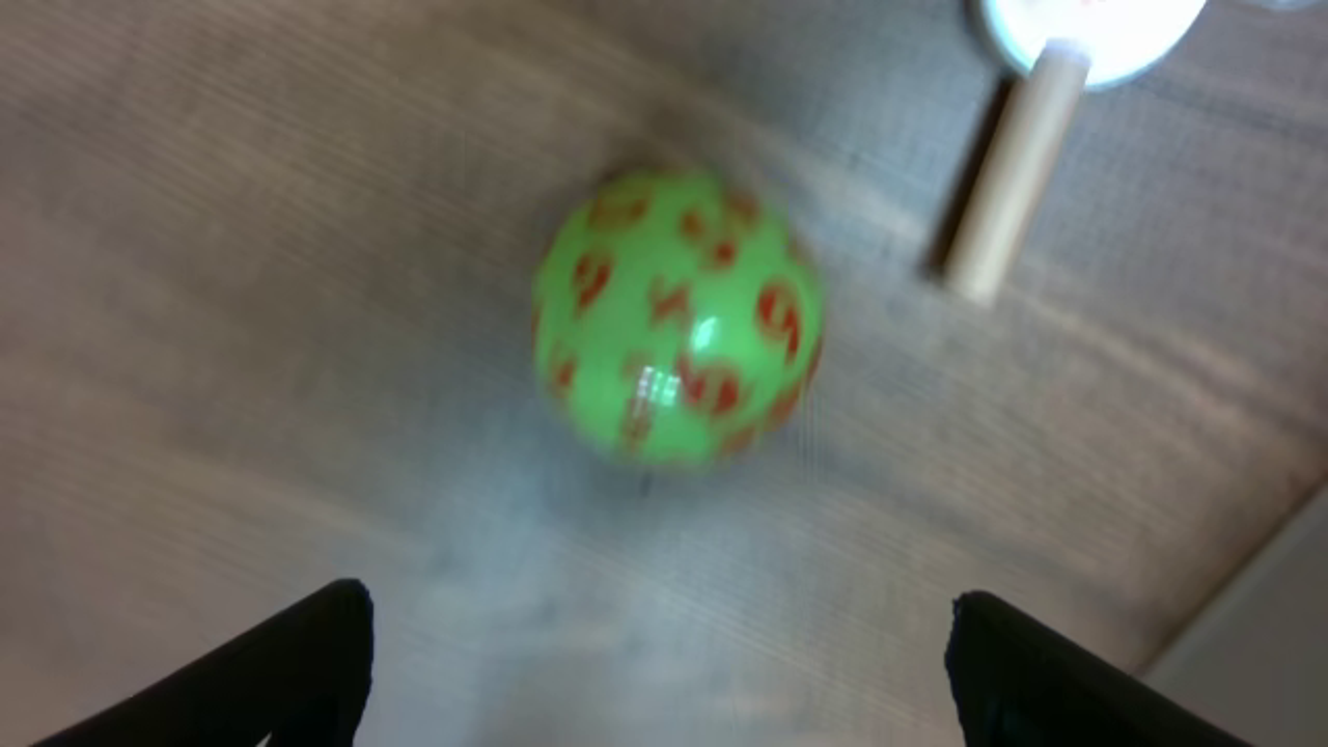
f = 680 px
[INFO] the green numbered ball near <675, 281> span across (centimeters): 5.8
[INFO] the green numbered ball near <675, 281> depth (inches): 4.8
